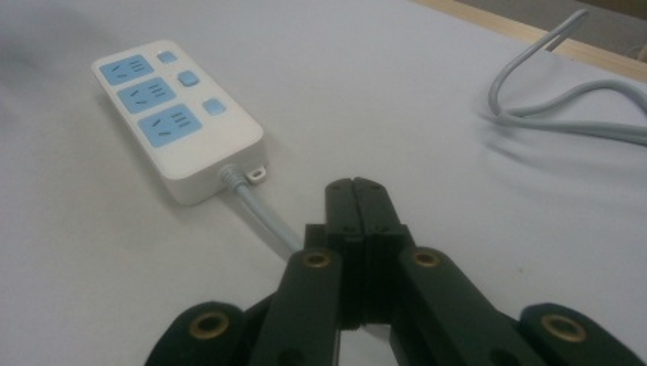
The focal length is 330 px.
Q1. Out of the spot at pixel 365,278 and the spot at pixel 530,203, which is closer in? Tell me briefly.
A1. The spot at pixel 365,278.

Q2. I'd like to know which is nearer the camera: the spot at pixel 296,128 or the spot at pixel 37,334. Tell me briefly.
A2. That would be the spot at pixel 37,334.

Q3. The spot at pixel 75,263 is how far from the camera (cm)? Tell me briefly.
A3. The spot at pixel 75,263 sits about 19.4 centimetres away.

Q4. I need to know if the spot at pixel 217,281 is closer than 30 centimetres to the camera.
A4. yep

Q5. Straight-line distance, the spot at pixel 118,156 to the spot at pixel 37,334 (cm)? Tell me briefly.
A5. It comes to 12.5 centimetres.

